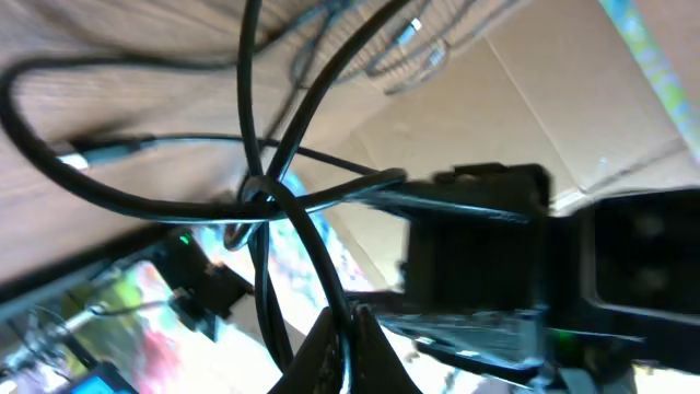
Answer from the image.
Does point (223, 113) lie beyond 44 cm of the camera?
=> No
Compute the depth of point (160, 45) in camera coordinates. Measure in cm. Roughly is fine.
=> Point (160, 45) has a depth from the camera of 15 cm.
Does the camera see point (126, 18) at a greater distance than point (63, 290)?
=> No
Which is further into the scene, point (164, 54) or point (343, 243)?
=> Out of point (164, 54) and point (343, 243), the one further from the camera is point (343, 243).
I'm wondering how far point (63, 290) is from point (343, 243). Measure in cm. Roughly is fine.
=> Measured point to point, point (343, 243) and point (63, 290) are 72 cm apart.
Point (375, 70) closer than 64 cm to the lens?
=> Yes
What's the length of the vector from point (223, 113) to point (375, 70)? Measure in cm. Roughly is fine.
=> Point (223, 113) and point (375, 70) are 25 cm apart.
